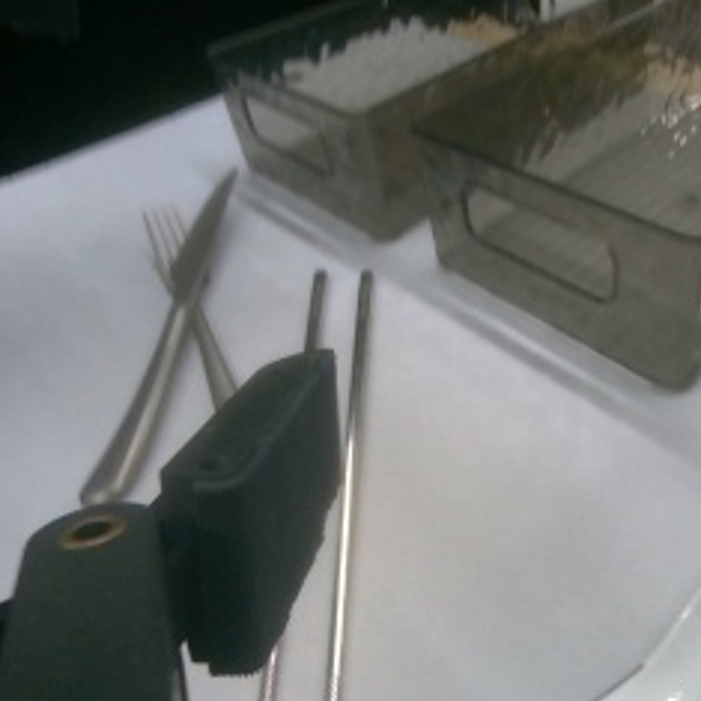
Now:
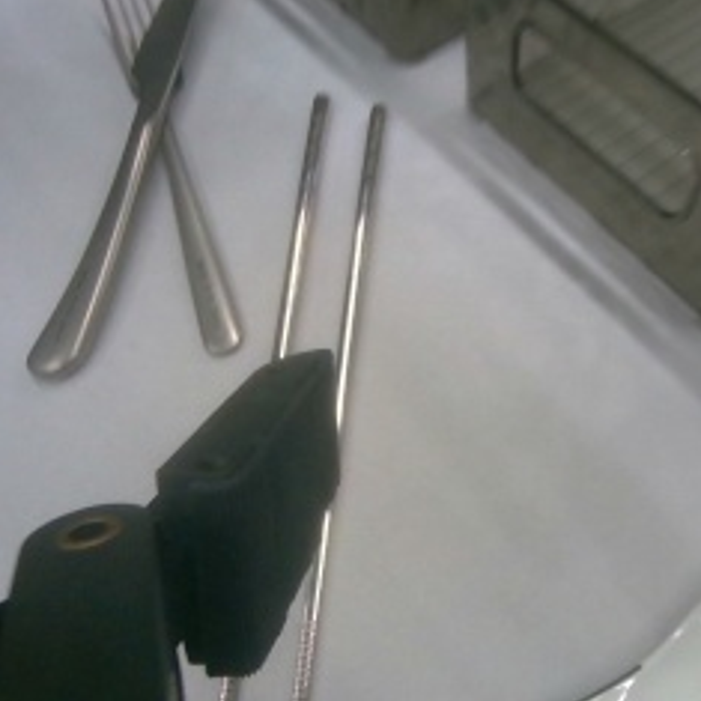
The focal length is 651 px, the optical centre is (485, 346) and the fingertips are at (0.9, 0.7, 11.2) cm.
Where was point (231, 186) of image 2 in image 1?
[249, 345]
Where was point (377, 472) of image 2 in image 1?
[386, 546]
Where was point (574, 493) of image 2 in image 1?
[564, 536]
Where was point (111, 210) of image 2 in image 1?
[151, 375]
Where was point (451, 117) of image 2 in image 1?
[426, 273]
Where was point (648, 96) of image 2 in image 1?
[561, 208]
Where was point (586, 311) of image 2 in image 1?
[554, 394]
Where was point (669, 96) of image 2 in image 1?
[573, 203]
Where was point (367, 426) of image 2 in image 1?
[375, 508]
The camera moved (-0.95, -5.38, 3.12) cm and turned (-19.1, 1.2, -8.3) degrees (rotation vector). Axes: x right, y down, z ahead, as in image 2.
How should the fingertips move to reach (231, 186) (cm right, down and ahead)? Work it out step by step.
In image 1: (249, 345)
Lens distortion: small
With the camera's turn undone = (249, 345) rotated by (19.1, -1.2, 8.3) degrees = (236, 80)
Disparity in y = 80 - 186 = -106 px
Pixels from centre = 80 - 346 = -266 px
Depth = (focal length * move down - pixels from centre * move ahead) / disparity = (651 * (-5.38) - (-266) * 3.12) / (-106) = (-3502.38 - (-829.92)) / (-106) = -2672.46 / (-106) = 25.2 cm
Right of the camera = (x - centre x) * depth / focal length = (231 - 485) * 25.2 / 651 = -9.8 cm
Down from the camera = (y - centre y) * depth / focal length = (186 - 346) * 25.2 / 651 = -6.2 cm
Offset = (right, down, depth) - fingertips = (-9.8, -6.2, 25.2) - (0.9, 0.7, 11.2) = (-10.7, -6.9, 14.0) cm
If I closed now, would that point be between the fingertips? no
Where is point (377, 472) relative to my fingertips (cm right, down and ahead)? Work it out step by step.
In image 1: (386, 546)
Lens distortion: small
With the camera's turn undone = (386, 546) rotated by (19.1, -1.2, 8.3) degrees = (365, 307)
Disparity in y = 307 - 472 = -165 px
Pixels from centre = 307 - 346 = -39 px
Depth = (focal length * move down - pixels from centre * move ahead) / disparity = (651 * (-5.38) - (-39) * 3.12) / (-165) = (-3502.38 - (-121.68)) / (-165) = -3380.7 / (-165) = 20.5 cm
Right of the camera = (x - centre x) * depth / focal length = (377 - 485) * 20.5 / 651 = -3.4 cm
Down from the camera = (y - centre y) * depth / focal length = (472 - 346) * 20.5 / 651 = 4.0 cm
Offset = (right, down, depth) - fingertips = (-3.4, 4.0, 20.5) - (0.9, 0.7, 11.2) = (-4.3, 3.3, 9.3) cm
If I closed now, would that point be between the fingertips? no
